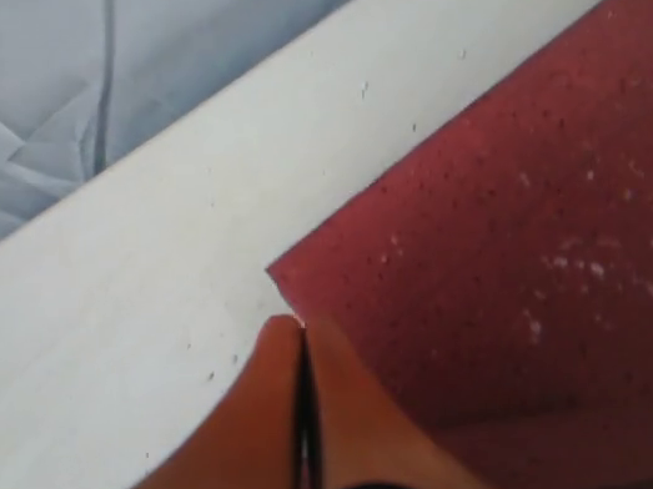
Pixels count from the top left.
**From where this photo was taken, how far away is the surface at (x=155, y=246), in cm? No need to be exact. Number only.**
23

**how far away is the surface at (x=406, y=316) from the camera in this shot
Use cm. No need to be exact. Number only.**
17

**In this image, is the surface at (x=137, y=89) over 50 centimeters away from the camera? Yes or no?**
No.

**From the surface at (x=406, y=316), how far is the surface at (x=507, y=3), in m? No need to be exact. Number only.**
0.16

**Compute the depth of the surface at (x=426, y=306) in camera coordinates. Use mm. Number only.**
175

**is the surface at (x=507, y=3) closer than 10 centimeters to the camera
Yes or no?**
No.

